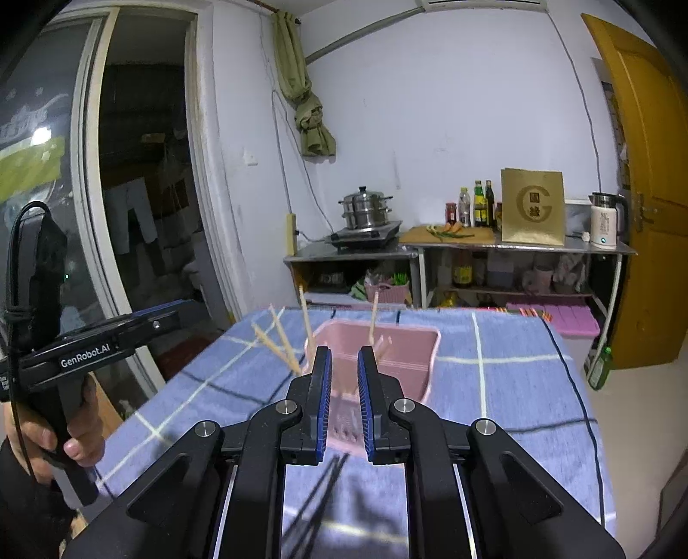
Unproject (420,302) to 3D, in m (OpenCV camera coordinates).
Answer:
(0.379, 0.068, 1.250)

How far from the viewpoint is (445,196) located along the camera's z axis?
1395 millimetres

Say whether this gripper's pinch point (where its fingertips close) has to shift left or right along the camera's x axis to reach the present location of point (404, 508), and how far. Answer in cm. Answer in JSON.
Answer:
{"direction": "right", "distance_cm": 6.4}

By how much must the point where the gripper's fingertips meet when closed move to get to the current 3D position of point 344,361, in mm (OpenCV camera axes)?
(2, 47, 170)

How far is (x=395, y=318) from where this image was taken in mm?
566

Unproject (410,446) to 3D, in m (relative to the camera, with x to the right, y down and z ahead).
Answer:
(0.019, 0.045, 0.065)

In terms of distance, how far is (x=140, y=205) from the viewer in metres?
1.983

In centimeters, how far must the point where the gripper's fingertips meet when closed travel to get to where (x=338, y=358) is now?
17.9

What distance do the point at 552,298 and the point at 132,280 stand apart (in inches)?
158.41

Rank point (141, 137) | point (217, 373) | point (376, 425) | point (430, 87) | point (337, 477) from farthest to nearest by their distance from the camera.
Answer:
point (141, 137)
point (430, 87)
point (217, 373)
point (337, 477)
point (376, 425)

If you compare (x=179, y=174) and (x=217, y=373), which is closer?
(x=217, y=373)

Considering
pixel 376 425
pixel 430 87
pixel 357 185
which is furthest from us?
pixel 357 185

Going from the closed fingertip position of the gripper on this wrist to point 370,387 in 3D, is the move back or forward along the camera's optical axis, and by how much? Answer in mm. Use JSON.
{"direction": "back", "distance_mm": 40}

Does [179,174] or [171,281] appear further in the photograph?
[171,281]

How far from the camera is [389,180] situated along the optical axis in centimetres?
151.7

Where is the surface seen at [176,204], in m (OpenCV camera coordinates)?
(-1.983, -1.011, 2.601)

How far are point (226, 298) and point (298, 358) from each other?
107.9cm

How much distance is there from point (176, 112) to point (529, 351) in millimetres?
3194

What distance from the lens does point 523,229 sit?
2.951 ft

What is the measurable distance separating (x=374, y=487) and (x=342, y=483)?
1.54 inches

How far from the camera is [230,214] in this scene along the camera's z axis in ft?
3.856

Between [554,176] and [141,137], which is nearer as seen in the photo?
[554,176]

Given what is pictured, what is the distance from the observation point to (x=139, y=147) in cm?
196.3

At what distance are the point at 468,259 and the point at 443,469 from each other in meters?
1.478

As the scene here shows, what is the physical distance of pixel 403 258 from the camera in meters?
1.161

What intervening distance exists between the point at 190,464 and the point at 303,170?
170.7 centimetres

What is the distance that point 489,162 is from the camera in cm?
119.3
